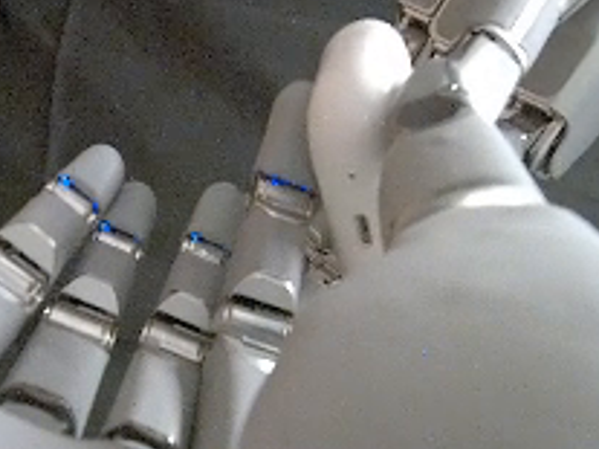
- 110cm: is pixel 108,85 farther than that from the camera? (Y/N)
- N
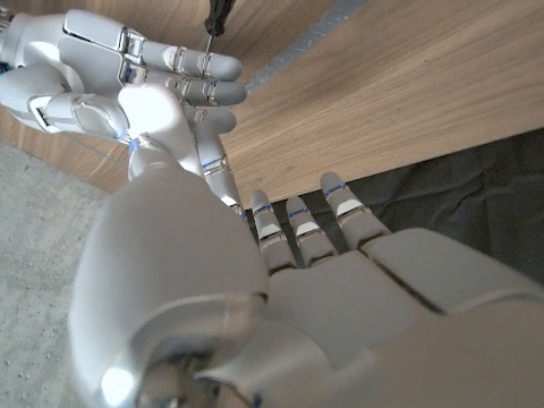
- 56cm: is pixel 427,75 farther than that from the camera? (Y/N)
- N
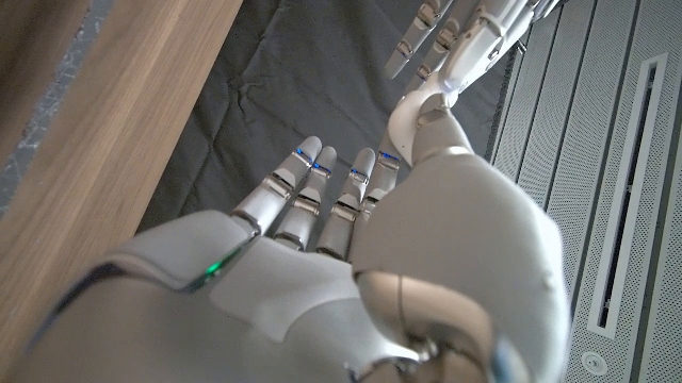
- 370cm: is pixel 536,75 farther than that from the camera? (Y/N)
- N
